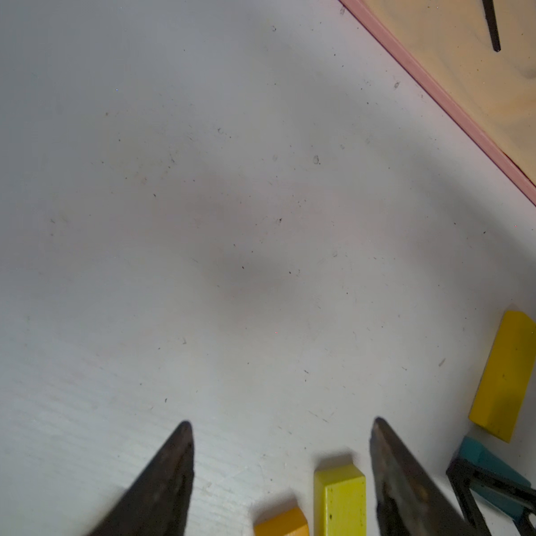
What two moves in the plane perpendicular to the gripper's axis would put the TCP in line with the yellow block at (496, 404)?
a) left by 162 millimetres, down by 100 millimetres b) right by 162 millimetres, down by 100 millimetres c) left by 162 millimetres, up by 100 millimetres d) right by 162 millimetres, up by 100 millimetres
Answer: b) right by 162 millimetres, down by 100 millimetres
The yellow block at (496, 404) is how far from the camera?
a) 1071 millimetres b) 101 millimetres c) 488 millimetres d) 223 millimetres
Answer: d) 223 millimetres
